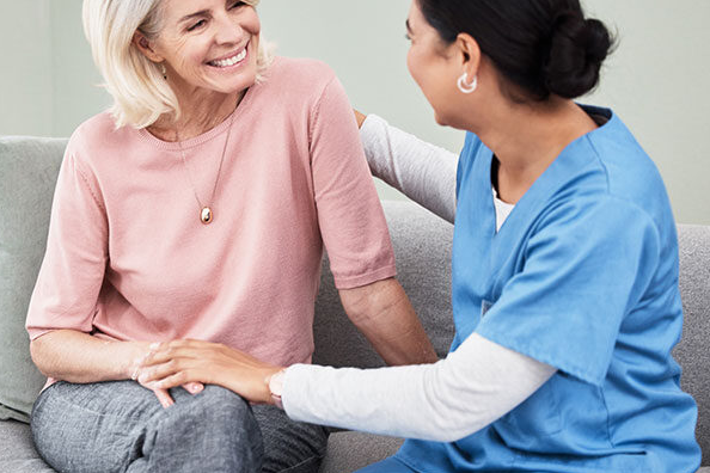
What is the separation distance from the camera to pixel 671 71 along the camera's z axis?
7.20 ft

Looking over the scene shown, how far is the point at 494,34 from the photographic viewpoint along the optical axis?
1.15 meters

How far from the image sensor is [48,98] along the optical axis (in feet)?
11.2

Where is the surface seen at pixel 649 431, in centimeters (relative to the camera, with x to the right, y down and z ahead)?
(35, 23, 121)

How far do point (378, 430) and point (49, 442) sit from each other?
0.67m

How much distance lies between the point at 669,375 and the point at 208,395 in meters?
0.60

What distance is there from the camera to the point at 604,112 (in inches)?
50.0

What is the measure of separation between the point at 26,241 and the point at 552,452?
110cm

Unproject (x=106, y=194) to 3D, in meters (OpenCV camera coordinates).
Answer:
(-0.40, -0.07, 1.62)

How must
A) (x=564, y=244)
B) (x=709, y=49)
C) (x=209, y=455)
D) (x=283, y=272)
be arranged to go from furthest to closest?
(x=709, y=49) → (x=283, y=272) → (x=209, y=455) → (x=564, y=244)

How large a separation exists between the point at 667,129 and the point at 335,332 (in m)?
0.86

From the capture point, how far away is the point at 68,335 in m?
1.64

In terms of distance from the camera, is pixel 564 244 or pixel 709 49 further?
pixel 709 49

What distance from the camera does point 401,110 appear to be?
2.66 m

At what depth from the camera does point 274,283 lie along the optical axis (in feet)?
5.23

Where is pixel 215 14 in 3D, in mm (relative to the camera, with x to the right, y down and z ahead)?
(-209, -333, 1525)

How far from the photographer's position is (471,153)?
140 centimetres

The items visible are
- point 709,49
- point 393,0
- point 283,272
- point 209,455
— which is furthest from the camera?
point 393,0

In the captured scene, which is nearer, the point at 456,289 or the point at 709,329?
the point at 456,289

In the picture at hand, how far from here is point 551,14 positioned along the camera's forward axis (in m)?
1.15

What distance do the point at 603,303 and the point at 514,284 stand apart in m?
0.10

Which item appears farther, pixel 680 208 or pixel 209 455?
pixel 680 208

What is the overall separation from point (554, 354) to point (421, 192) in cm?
63
